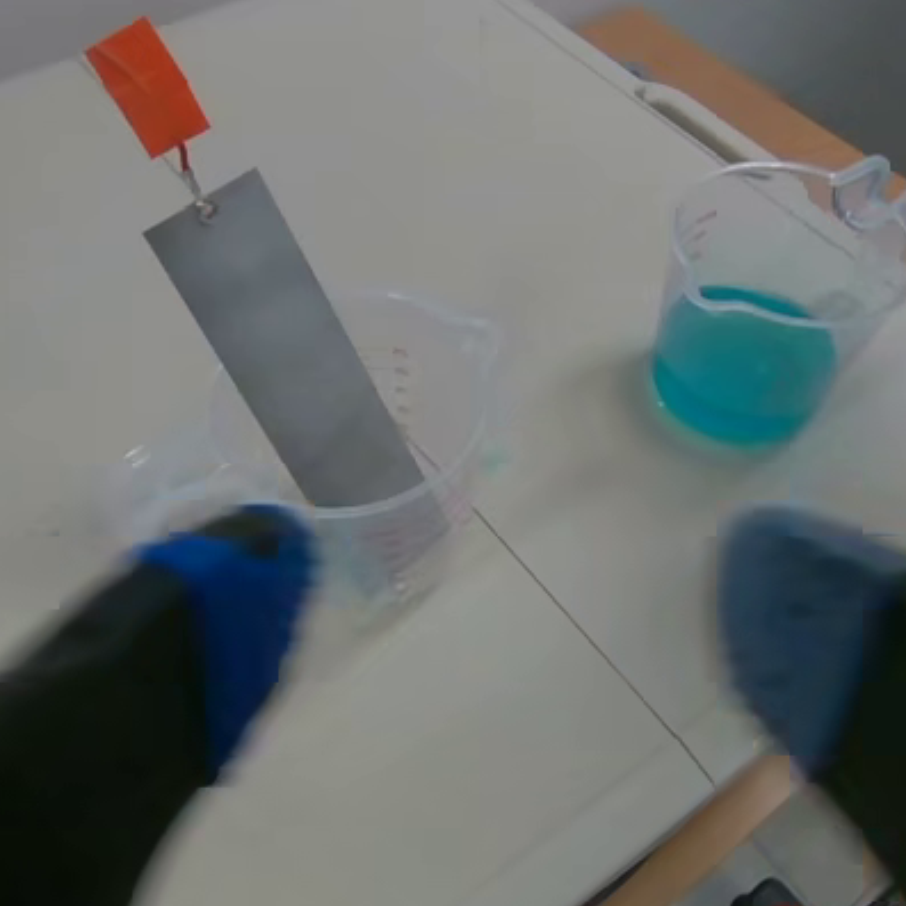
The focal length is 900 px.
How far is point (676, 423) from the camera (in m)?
0.394
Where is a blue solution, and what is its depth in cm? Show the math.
Position in the image: (740, 375)
Opposite edges: (655, 345), (827, 388)
Apparent span = √((827 − 655)² + (388 − 345)²) = 177 px
Real span ≈ 7.2 cm
Depth = focal length × real span / apparent span = 900 × 7.2 / 177 = 36.6 cm
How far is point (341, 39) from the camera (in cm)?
54.9
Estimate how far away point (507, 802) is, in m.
0.304
